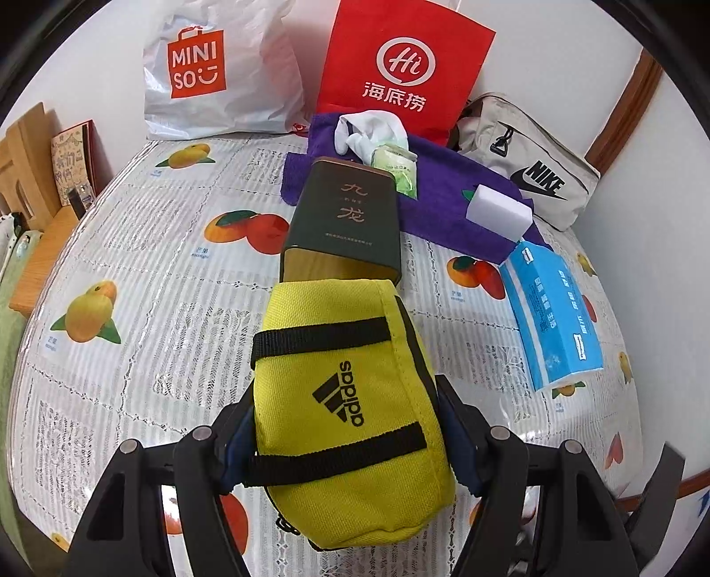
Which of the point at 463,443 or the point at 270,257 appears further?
the point at 270,257

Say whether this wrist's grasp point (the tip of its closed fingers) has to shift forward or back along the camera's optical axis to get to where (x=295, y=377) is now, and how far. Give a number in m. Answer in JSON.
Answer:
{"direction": "back", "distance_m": 0.037}

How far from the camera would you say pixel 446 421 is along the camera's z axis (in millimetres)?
88

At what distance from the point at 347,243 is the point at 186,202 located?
201 mm

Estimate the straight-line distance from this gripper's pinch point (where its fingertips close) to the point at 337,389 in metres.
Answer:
0.04

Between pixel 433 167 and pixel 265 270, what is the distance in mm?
332

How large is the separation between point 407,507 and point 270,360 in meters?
0.07

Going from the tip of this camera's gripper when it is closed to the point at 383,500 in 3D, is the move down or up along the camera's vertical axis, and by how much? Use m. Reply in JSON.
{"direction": "down", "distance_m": 0.029}

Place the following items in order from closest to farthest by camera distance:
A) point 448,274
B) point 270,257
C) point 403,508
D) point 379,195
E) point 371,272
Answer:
point 403,508
point 371,272
point 379,195
point 270,257
point 448,274

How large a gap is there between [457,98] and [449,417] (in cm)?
44.7

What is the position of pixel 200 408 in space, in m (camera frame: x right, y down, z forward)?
(-0.099, 0.066, 0.152)

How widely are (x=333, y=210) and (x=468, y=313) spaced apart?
6.43 inches

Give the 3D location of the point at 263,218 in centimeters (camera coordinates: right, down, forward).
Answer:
(-8.6, -8.9, 24.9)

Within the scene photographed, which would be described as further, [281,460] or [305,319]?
[305,319]

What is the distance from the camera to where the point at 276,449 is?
0.267ft

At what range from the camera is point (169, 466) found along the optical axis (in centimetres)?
6.0

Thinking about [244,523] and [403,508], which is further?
[244,523]

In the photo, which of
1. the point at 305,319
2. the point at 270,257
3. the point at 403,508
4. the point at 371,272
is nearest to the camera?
the point at 403,508

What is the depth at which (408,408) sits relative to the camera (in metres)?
0.09

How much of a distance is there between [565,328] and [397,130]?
1.047 feet

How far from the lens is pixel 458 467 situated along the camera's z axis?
74mm

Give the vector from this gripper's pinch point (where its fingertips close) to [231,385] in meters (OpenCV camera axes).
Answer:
(-0.080, 0.017, 0.036)

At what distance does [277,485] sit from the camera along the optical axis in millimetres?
75

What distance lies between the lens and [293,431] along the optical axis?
8.5 centimetres

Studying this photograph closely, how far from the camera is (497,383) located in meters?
0.22

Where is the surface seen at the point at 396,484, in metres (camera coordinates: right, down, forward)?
(0.015, 0.058, 0.076)

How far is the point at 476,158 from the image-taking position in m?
0.40
